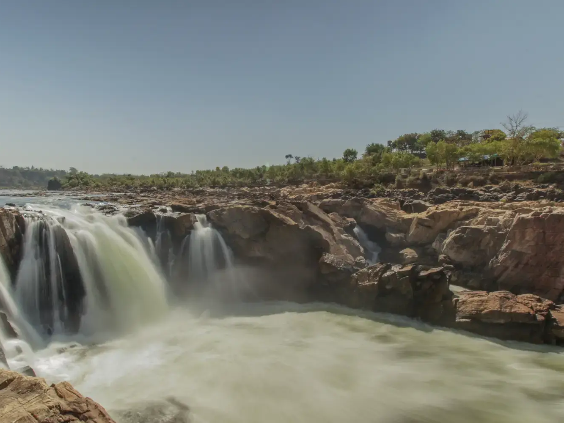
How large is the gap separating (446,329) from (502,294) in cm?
263

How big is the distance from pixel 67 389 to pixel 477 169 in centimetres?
4664

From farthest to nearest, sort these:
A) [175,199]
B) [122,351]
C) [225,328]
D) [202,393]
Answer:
[175,199]
[225,328]
[122,351]
[202,393]

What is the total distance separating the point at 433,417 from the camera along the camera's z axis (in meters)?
8.56

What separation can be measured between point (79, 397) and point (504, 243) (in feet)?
61.5

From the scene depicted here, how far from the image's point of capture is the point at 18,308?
11653 mm

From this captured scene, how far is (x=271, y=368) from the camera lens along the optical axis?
35.4 feet

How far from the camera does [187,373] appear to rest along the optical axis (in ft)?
34.2

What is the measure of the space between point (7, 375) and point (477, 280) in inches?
748

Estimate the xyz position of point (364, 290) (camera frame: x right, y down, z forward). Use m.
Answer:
(3.76, 3.60, 15.36)

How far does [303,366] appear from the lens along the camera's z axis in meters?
11.0

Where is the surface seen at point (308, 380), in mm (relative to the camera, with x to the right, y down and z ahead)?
(787, 5042, 10141)

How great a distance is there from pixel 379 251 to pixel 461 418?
1582cm

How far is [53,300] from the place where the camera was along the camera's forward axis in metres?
13.0

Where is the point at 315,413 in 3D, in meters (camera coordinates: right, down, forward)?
(0.85, 5.18, 8.69)

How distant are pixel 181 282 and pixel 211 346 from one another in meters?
5.94

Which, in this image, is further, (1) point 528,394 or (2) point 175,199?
(2) point 175,199

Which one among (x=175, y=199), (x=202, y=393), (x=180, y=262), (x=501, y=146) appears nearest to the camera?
(x=202, y=393)

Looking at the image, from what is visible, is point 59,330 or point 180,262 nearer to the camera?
point 59,330

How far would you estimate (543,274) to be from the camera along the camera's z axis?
1580cm

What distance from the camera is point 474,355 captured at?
38.0 ft

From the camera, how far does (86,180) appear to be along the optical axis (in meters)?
73.7
